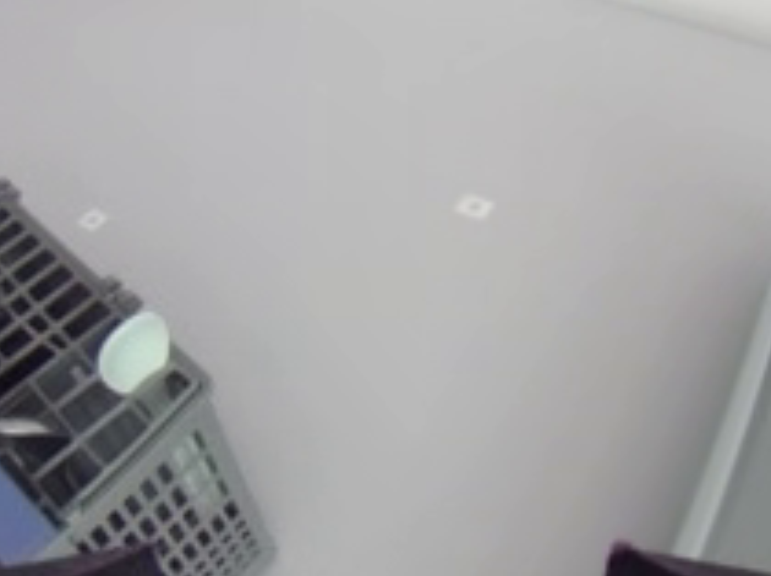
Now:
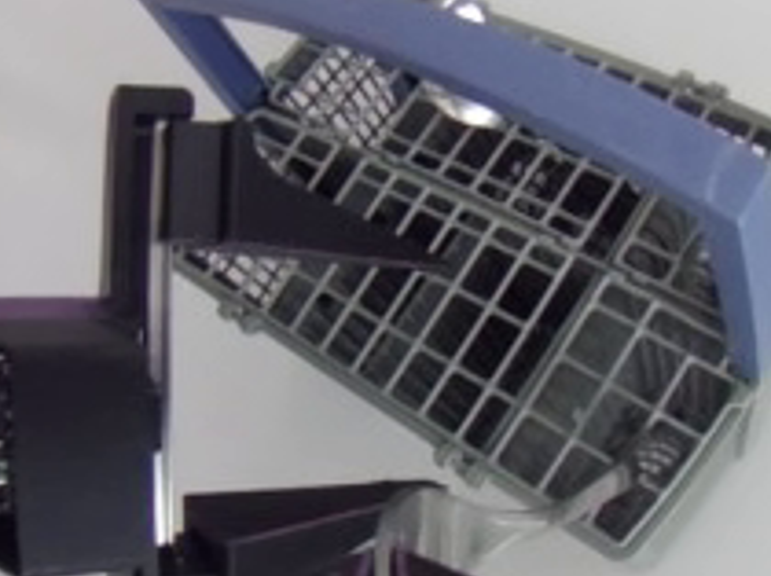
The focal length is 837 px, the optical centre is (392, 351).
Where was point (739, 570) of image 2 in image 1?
out of view
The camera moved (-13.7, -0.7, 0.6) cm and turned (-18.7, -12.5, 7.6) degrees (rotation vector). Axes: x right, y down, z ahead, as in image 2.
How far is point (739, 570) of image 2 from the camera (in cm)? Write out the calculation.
Same point in image 1: out of view, so can't triangulate
Depth by eye ≈ 31.5 cm
